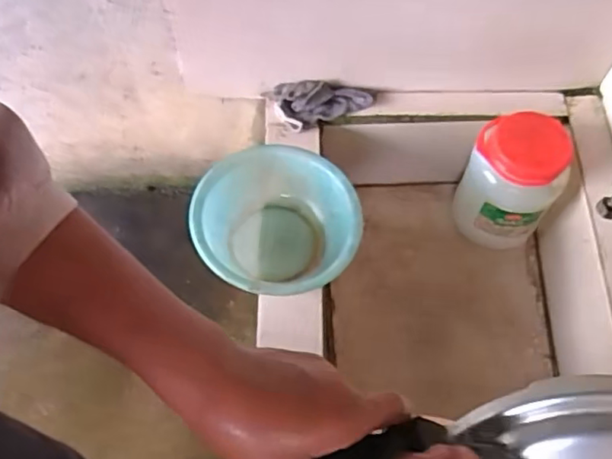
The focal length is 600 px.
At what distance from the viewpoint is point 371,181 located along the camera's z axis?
4.408 ft

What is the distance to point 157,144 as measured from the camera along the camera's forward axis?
132.2 centimetres

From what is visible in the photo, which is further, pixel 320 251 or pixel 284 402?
pixel 320 251

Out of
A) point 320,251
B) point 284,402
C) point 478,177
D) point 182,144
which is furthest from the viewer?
point 182,144

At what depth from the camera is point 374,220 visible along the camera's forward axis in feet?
4.23

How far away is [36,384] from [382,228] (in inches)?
31.38

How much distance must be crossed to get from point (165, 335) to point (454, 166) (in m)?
1.02

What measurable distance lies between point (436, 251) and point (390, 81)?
1.183 ft

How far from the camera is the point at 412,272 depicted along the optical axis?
124.5 cm

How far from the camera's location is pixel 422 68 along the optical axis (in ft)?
3.79

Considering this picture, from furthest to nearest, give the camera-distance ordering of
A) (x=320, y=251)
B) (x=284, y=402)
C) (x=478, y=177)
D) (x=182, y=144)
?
1. (x=182, y=144)
2. (x=478, y=177)
3. (x=320, y=251)
4. (x=284, y=402)

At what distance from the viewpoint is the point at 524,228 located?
1193 millimetres

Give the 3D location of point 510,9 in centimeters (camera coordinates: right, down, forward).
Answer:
(34.1, -36.8, 100.5)

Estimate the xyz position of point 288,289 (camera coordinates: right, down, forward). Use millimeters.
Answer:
(-25, 89, 882)

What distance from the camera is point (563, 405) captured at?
1.162ft

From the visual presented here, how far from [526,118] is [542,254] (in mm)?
308

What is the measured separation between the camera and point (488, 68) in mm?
1145

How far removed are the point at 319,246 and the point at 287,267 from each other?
64mm

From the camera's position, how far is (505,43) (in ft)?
3.55

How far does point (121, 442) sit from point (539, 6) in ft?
3.72

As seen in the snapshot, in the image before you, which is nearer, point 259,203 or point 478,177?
point 259,203

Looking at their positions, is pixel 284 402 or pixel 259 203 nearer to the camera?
pixel 284 402

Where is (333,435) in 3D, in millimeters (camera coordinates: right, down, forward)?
(16, 119, 347)
